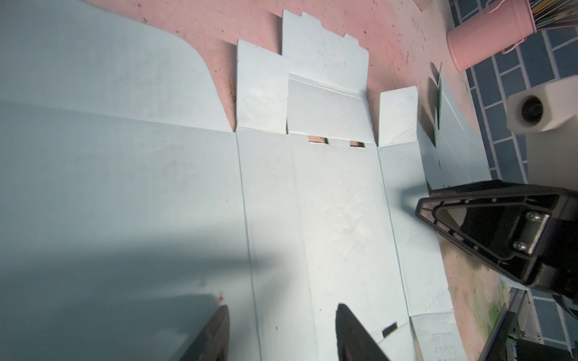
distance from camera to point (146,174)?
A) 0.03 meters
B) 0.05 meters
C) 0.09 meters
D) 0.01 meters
C)
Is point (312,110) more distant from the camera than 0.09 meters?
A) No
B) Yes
B)
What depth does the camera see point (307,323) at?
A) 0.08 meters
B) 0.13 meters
B)
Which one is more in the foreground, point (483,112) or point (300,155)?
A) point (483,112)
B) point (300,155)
B)
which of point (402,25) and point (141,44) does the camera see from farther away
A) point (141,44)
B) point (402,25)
B)
